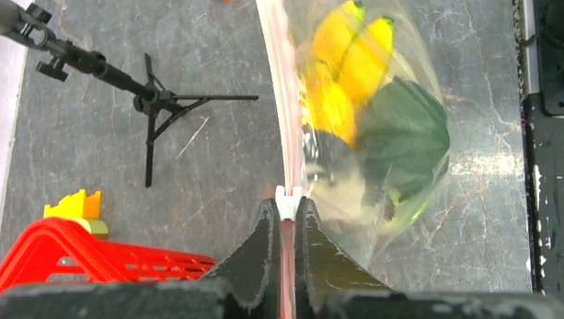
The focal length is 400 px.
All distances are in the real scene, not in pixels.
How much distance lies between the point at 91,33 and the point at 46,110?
0.446 ft

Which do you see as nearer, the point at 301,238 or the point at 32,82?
the point at 301,238

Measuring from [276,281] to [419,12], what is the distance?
0.465 meters

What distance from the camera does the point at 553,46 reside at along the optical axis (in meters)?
0.404

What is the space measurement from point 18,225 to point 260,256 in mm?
633

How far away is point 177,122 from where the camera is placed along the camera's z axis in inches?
21.16

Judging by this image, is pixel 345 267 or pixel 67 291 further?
pixel 345 267

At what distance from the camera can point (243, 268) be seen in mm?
83

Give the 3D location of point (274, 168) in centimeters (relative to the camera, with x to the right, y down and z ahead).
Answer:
(-0.8, 1.1, 48.6)

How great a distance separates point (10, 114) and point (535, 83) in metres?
0.729

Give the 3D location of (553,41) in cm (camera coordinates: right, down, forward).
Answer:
(28.2, -12.2, 39.9)

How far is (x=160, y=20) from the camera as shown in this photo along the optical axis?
22.63 inches

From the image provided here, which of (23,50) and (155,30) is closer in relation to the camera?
(155,30)

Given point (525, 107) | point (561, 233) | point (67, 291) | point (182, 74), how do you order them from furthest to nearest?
point (182, 74) → point (525, 107) → point (561, 233) → point (67, 291)

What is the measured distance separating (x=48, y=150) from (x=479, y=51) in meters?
0.600

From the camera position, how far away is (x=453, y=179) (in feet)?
1.384

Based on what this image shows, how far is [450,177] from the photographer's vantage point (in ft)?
1.387

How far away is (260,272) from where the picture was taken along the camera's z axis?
0.080m

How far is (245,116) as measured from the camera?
50.9 cm

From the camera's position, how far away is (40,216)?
1.907ft

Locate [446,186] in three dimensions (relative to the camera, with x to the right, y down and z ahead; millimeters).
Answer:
(178, 29, 422)

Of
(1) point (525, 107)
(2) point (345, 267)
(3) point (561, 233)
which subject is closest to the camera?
(2) point (345, 267)

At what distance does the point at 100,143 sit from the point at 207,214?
19.9 centimetres
